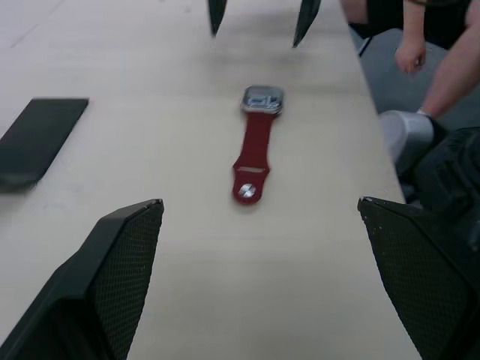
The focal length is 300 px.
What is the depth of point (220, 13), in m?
0.277
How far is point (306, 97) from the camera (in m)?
0.268
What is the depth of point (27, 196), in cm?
20.3
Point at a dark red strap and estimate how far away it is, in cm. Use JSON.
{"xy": [250, 166], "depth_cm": 21.2}
